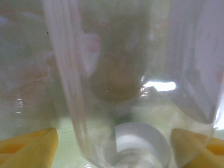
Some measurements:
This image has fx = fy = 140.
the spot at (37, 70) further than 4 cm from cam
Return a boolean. true
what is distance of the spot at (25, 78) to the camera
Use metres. 0.085 m
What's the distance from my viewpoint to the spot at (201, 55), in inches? 4.5 in
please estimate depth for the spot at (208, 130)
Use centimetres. 15.0 cm
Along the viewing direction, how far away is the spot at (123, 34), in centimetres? 9.1 cm
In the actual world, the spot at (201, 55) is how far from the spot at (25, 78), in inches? 5.3 in
